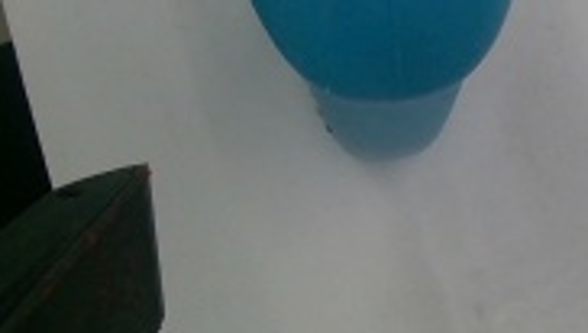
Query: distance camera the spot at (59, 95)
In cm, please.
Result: 28.4 cm.
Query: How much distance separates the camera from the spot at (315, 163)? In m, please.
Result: 0.268 m.
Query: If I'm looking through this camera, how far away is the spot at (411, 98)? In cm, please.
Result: 12.5 cm.
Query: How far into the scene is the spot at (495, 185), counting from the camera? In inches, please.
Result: 10.1 in.
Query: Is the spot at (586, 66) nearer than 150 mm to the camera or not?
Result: No.
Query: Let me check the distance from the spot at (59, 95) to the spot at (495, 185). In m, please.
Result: 0.170 m.
